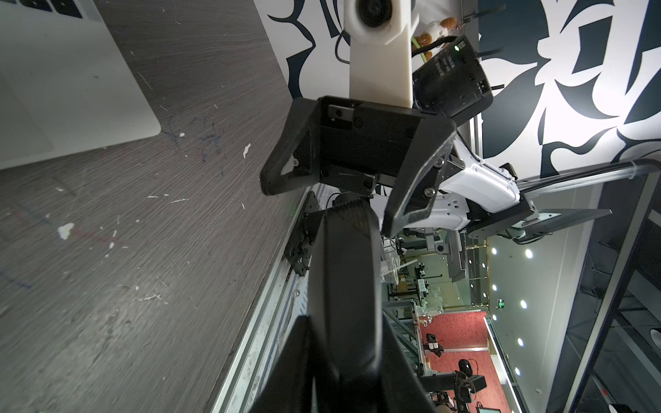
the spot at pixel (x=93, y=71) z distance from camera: 18.8 centimeters
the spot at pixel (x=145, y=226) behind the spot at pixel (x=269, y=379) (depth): 14.7 centimeters
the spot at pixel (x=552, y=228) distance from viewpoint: 63.8 centimeters
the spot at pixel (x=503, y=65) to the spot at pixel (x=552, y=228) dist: 43.4 centimeters
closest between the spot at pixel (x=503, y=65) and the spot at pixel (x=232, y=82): the spot at pixel (x=232, y=82)
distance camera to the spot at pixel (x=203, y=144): 29.3 centimeters
